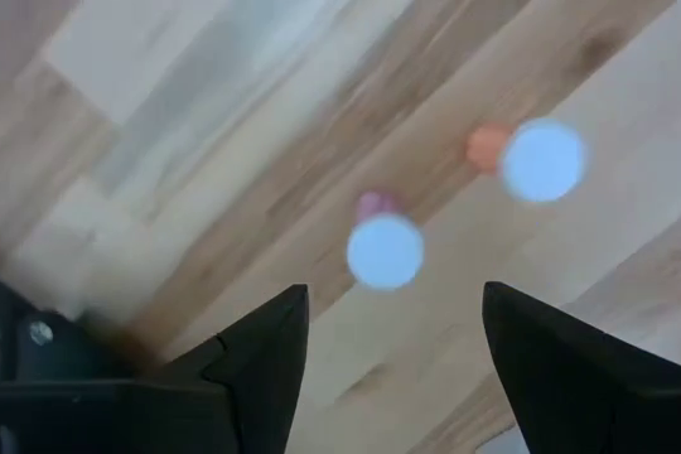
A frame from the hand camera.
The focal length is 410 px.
Q: If sunlight bounced off a mirror at the pink bottle located at (385, 250) and landed on the orange bottle located at (540, 160), which way in the frame would the reflected light travel, left or right?
A: right
Q: Should a planner that only sees the left half of the picture be able to grasp the orange bottle located at (540, 160)?
A: no
Q: Zoomed in at the bottom of this image and scrolling up, which of the pink bottle located at (385, 250) or the orange bottle located at (540, 160) comes into view first?
A: the pink bottle
